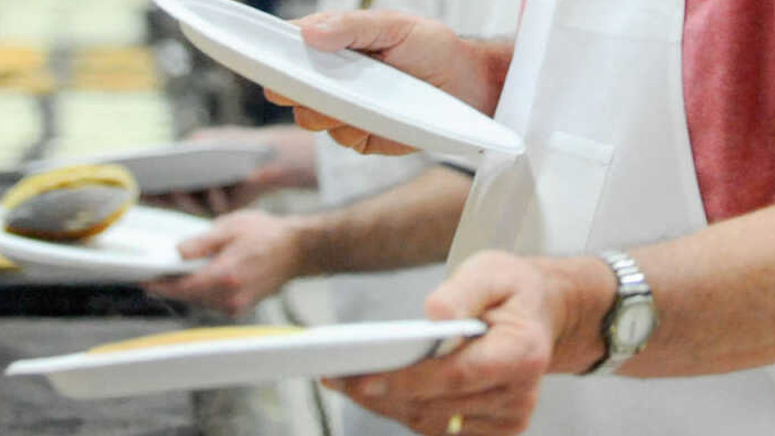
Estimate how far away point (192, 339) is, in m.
2.871
